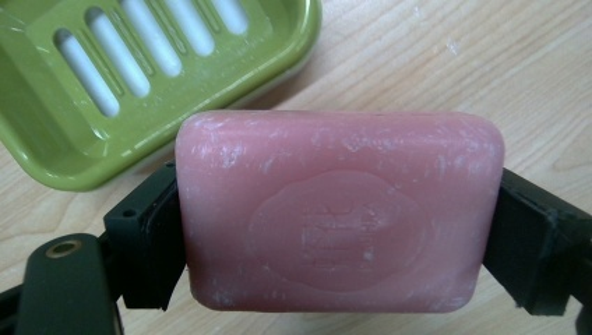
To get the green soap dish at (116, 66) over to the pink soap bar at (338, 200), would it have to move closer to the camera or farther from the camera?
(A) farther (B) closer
B
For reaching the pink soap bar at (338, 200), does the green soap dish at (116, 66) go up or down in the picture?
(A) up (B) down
B
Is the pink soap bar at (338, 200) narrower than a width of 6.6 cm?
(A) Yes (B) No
A
